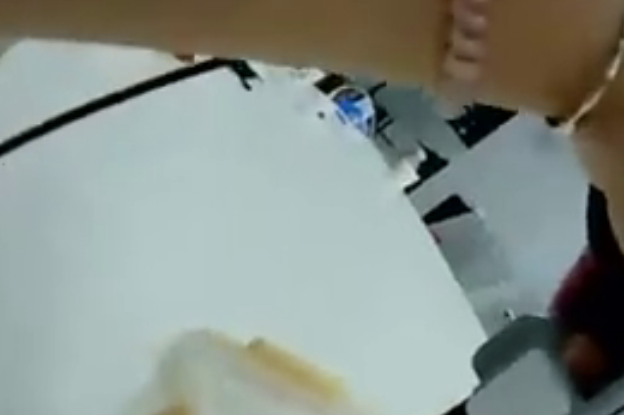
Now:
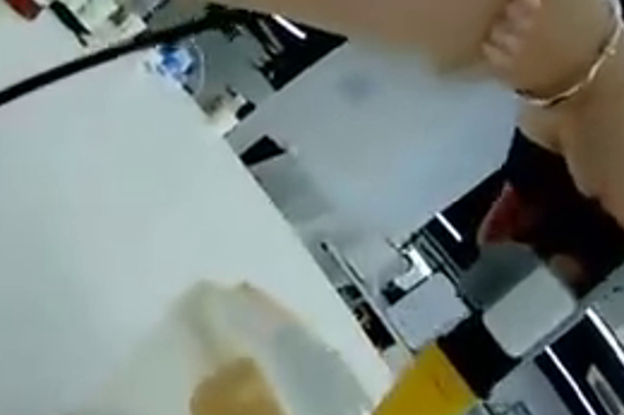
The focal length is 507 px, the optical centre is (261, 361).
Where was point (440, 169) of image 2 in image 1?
hidden
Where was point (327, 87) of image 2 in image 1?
[520, 150]
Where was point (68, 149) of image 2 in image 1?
[210, 199]
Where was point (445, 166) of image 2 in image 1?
out of view
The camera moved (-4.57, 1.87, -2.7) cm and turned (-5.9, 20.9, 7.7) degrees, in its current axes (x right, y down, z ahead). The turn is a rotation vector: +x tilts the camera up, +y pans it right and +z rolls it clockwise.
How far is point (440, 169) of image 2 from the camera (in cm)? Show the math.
In image 1: hidden, so can't triangulate
Estimated depth ≈ 324.6 cm
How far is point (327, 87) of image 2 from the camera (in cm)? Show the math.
In image 1: (520, 150)
Lens distortion: too large to triangulate
Estimated depth ≈ 324.1 cm
